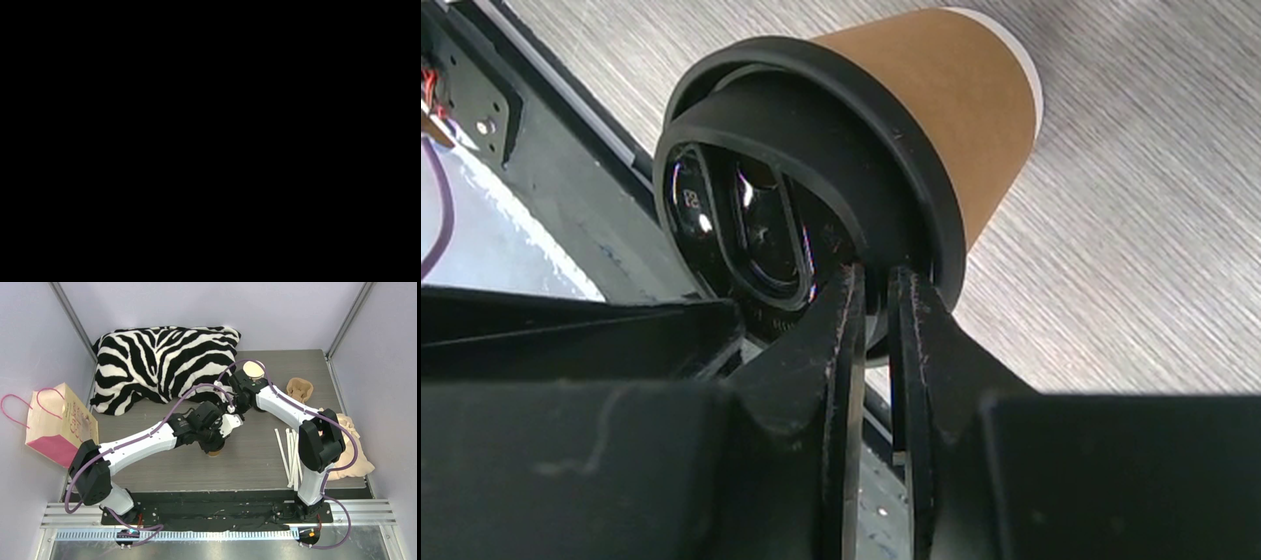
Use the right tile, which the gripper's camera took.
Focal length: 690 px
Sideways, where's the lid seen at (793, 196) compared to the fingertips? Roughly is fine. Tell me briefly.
For the lid seen at (793, 196): 20 mm left.
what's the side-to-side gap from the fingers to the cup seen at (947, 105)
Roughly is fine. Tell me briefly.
About 14 mm right, I think.
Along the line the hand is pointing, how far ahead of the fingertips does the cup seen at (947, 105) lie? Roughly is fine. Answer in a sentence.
The cup seen at (947, 105) is 35 mm ahead.
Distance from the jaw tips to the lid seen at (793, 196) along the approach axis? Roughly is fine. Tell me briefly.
About 15 mm.
